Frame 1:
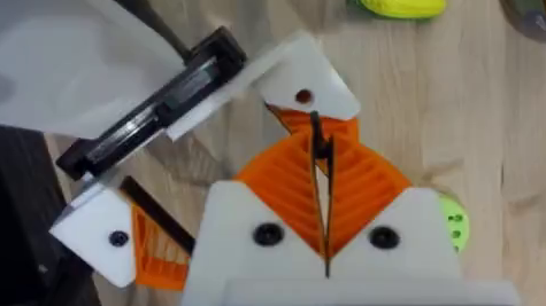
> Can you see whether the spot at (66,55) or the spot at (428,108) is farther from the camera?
The spot at (428,108).
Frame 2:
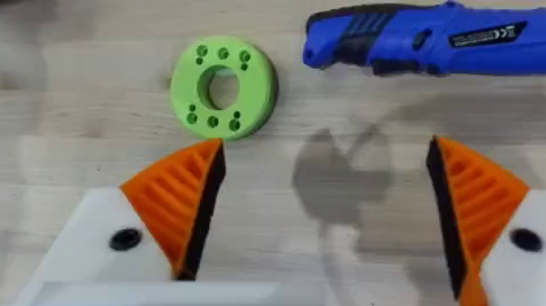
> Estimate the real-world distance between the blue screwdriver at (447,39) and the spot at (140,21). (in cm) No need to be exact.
28 cm.
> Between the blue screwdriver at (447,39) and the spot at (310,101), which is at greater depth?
The spot at (310,101).
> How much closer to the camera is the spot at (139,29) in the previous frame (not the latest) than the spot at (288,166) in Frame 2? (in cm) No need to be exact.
19 cm.
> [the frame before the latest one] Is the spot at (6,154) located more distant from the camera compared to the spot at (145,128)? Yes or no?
Yes.
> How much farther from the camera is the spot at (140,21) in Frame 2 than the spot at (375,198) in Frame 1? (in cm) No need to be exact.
24 cm.
